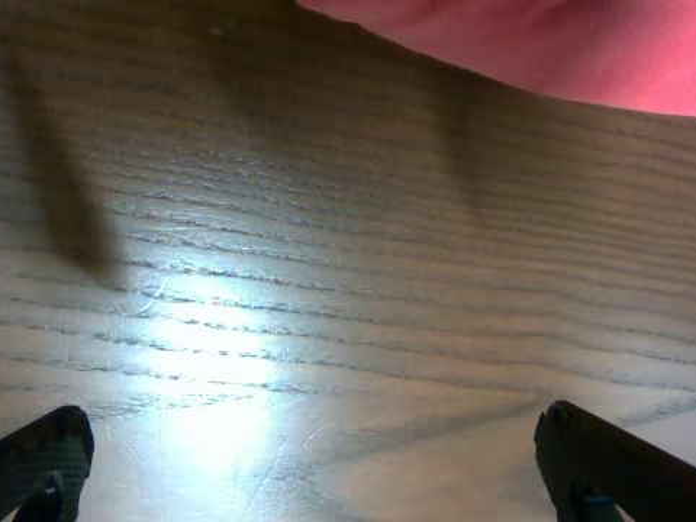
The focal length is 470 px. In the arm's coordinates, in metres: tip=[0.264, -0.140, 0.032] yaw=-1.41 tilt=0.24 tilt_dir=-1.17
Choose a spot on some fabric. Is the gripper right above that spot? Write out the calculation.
Fabric: pixel (667, 57)
Going straight down, the gripper lands at: (276, 320)
Offset right in the picture ≈ 0.097 m
Offset up in the picture ≈ 0.070 m
Picture right, in the arm's axes = (cos(yaw), sin(yaw)) = (cos(-1.41), sin(-1.41)) = (0.160, -0.987)
Picture up, in the arm's axes = (-sin(yaw), cos(yaw)) = (0.987, 0.160)
Move = offset right · picture right + offset up · picture up = 0.097 · (0.160, -0.987) + 0.070 · (0.987, 0.160) = (0.085, -0.085) m
Target = tip + move = (0.264, -0.140) + (0.085, -0.085) = (0.349, -0.225) m
Length of the move = √(0.085² + (-0.085)²) = 0.120 m
Lined up (within 0.02 m)? 0.120 ≥ 0.02, so no
